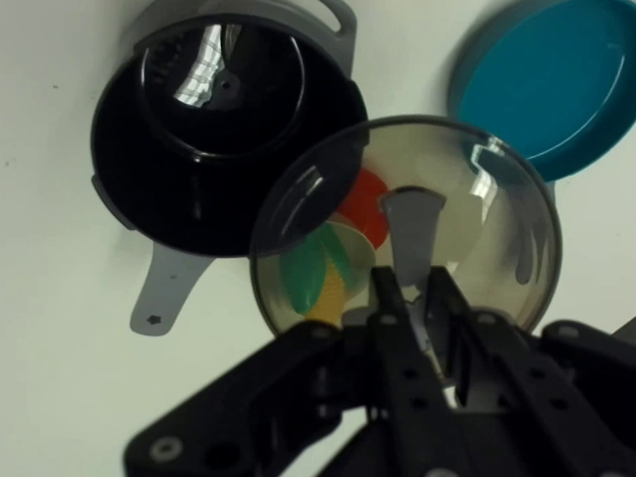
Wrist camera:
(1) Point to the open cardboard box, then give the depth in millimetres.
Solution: The camera can't see the open cardboard box from here.
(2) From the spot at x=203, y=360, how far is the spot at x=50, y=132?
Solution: Approximately 221 mm.
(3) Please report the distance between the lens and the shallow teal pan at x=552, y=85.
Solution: I'd estimate 293 mm.
